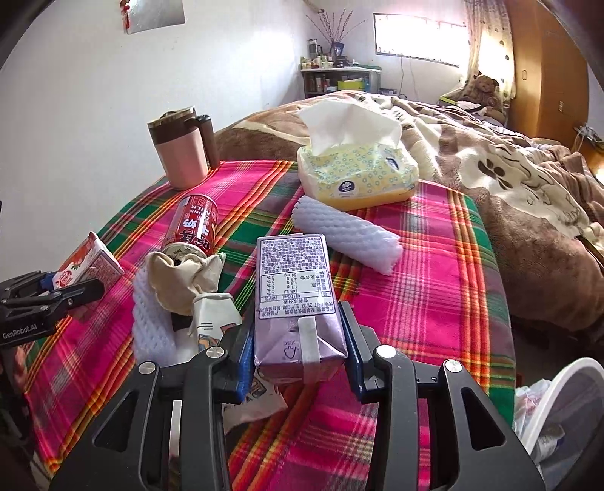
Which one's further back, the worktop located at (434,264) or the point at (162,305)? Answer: worktop located at (434,264)
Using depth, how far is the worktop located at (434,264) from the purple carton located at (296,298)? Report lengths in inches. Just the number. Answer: 6.3
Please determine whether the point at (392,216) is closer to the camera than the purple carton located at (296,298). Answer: No
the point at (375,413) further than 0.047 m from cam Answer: Yes
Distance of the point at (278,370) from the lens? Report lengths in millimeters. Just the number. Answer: 86
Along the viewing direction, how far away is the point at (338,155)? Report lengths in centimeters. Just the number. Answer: 24.8
